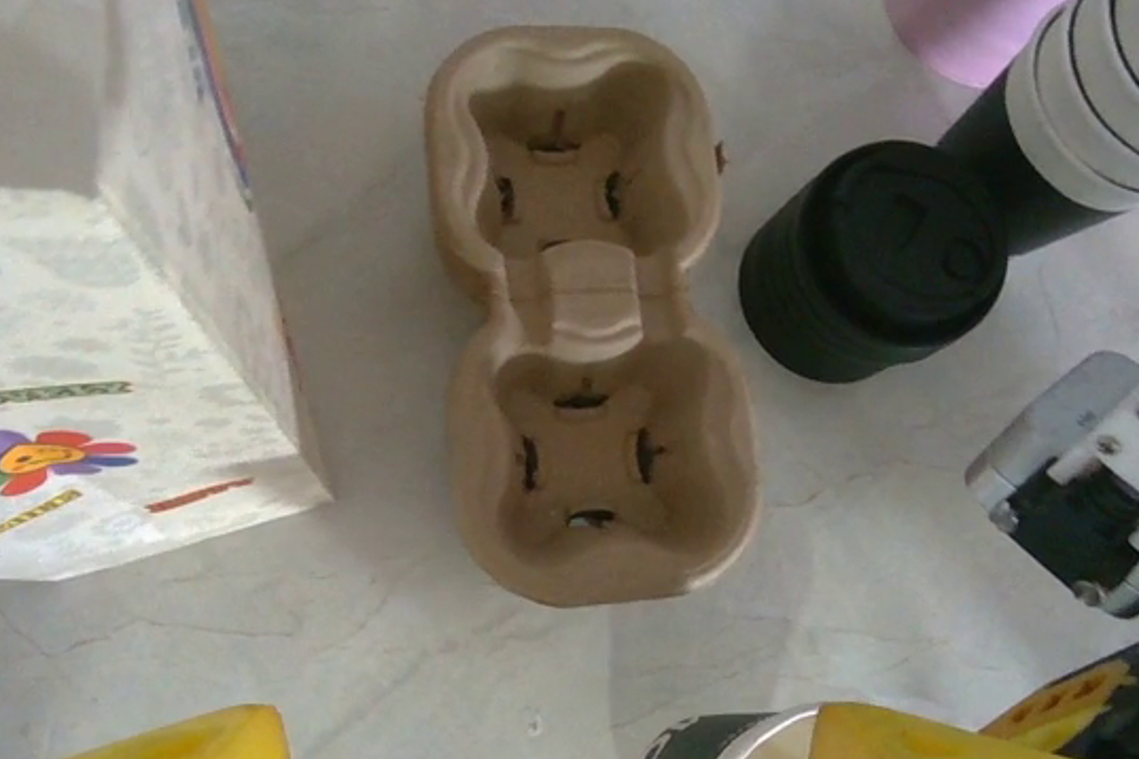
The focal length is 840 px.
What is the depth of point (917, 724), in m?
0.08
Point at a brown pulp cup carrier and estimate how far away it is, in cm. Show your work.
Pixel: (603, 444)
Opposite edges: (569, 27), (614, 600)
Size in pixels = √((614 - 569)² + (600 - 27)²) = 575 px
Actual size ≈ 21.5 cm
Distance = focal length · actual size / size in pixels = 840 · 21.5 / 575 = 31.4 cm
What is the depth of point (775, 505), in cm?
37.6
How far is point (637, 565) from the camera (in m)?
0.28
